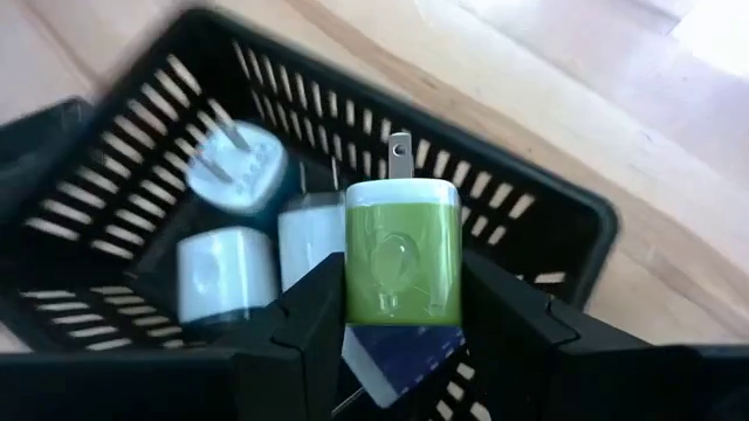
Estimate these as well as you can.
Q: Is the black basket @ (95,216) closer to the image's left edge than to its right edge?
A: Yes
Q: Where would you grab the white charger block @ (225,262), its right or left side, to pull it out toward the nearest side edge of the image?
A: Left
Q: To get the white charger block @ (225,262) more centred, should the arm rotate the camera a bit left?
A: Yes
